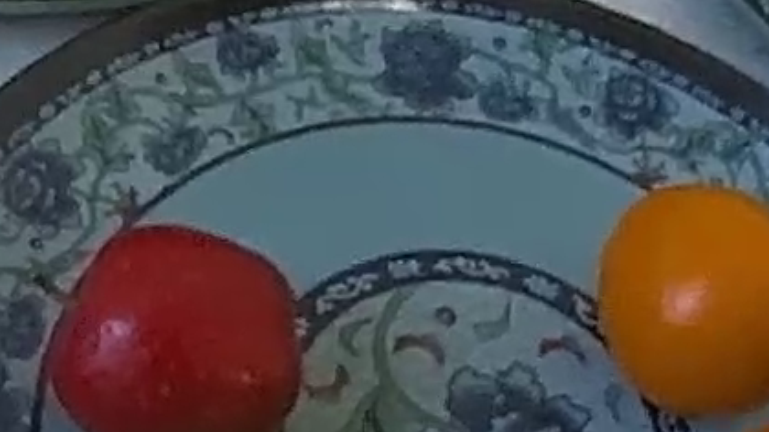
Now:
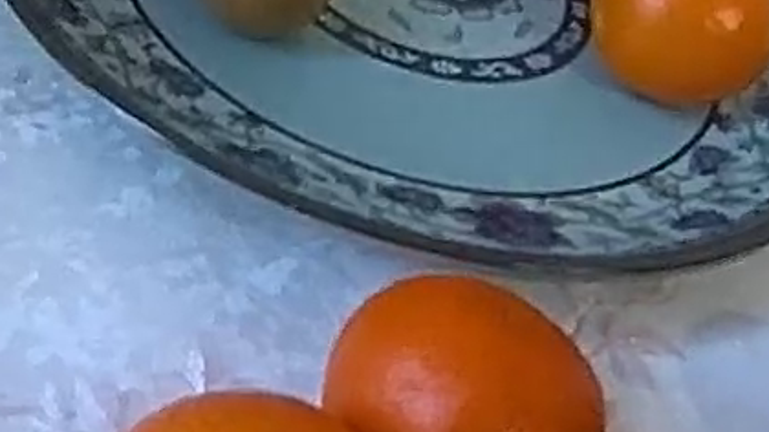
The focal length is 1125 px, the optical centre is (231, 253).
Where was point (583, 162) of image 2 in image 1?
out of view
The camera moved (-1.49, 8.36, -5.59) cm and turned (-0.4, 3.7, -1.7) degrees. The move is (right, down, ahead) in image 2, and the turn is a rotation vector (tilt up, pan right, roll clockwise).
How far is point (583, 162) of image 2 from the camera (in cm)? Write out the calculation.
Match in image 1: out of view, so can't triangulate
Depth ≈ 18.3 cm
